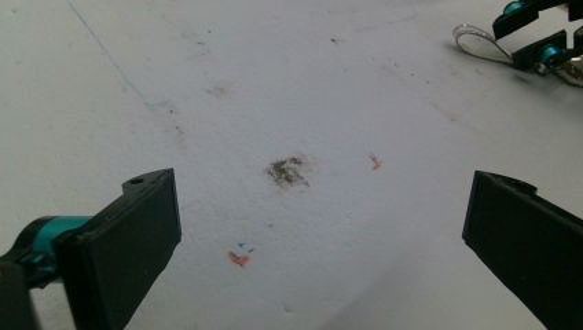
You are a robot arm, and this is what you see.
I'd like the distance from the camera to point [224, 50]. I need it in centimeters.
around 22.3 centimeters
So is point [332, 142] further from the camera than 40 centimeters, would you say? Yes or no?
no
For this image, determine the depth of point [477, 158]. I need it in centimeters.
around 20.5 centimeters
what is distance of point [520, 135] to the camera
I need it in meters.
around 0.235 meters
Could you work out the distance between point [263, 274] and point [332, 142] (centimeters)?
around 9.2 centimeters
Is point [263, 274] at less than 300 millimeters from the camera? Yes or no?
yes
